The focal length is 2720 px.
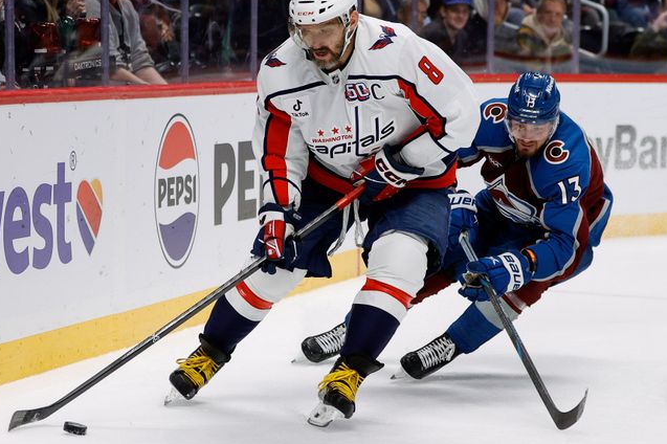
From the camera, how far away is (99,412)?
284 inches

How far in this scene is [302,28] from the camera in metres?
6.76

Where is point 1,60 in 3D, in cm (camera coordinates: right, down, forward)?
(-102, -50, 839)

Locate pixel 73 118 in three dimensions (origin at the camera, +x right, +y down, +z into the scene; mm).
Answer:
(-813, -323, 8523)

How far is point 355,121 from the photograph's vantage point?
710 centimetres

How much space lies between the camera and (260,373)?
8.33 meters

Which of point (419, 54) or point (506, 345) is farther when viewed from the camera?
point (506, 345)

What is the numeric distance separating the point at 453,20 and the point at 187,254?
436cm

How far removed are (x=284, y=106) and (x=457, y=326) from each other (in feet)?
4.23

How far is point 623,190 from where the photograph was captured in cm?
1472

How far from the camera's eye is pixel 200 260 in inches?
392

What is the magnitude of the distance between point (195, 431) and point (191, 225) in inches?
118

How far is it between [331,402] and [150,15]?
370 cm

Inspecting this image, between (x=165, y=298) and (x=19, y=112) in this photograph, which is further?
(x=165, y=298)

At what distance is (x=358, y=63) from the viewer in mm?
6959

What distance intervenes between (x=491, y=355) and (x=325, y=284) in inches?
109

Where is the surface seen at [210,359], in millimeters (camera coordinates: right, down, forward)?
(-333, 374, 7401)

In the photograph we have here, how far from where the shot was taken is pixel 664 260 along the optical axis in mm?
13234

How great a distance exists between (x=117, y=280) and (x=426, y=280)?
3.90ft

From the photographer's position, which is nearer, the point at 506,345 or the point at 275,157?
the point at 275,157

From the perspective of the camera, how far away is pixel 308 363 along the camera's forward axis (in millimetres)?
8581
